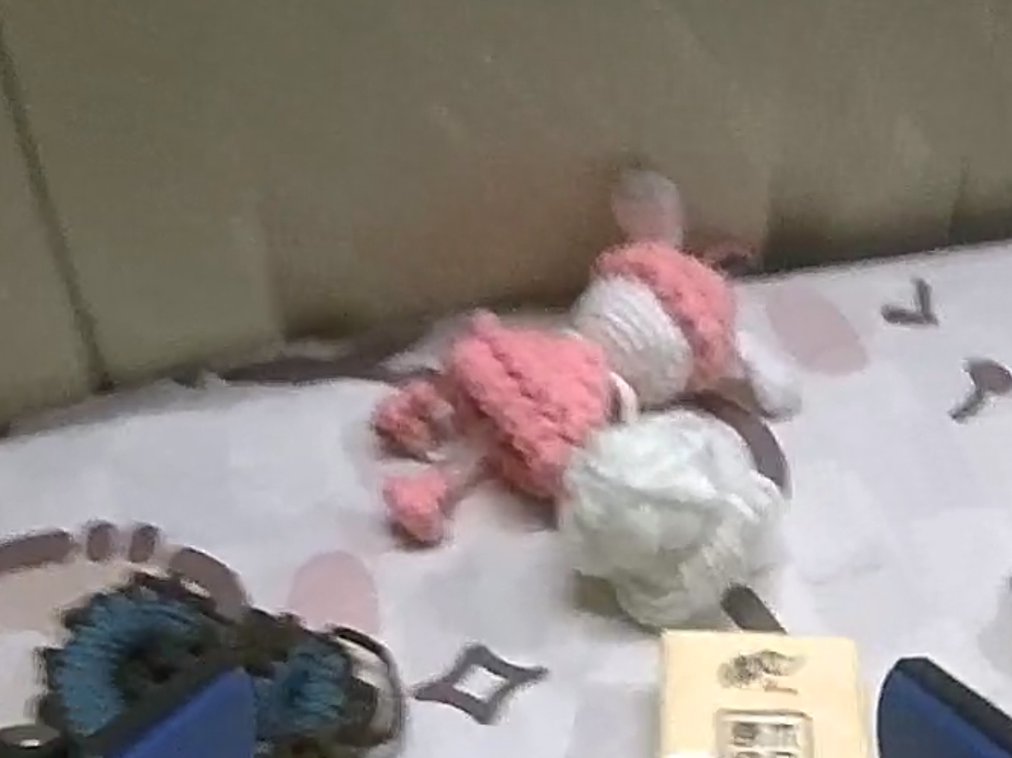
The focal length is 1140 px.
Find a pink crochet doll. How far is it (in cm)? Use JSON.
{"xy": [514, 403], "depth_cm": 33.6}
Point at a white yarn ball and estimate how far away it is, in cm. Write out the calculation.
Pixel: (666, 506)
Opposite edges: (590, 439), (743, 583)
Apparent span = √((743 − 590)² + (583 − 439)²) = 210 px
Physical span ≈ 5.8 cm
Depth = focal length × physical span / apparent span = 1140 × 5.8 / 210 = 31.5 cm
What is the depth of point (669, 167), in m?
0.399
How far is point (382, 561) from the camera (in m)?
0.339
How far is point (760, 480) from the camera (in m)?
0.324
